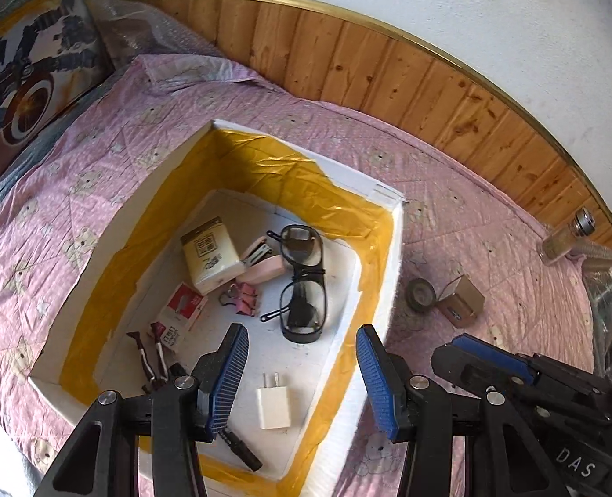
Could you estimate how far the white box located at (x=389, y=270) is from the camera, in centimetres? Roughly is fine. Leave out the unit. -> 23
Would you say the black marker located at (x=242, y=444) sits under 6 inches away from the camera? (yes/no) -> No.
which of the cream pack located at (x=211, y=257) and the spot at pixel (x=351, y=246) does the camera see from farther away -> spot at pixel (x=351, y=246)
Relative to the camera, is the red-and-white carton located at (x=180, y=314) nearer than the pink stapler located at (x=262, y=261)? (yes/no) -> Yes.
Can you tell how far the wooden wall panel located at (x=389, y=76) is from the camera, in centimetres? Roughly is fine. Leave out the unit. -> 45
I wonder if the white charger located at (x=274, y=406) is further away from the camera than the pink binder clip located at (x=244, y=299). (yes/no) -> No.
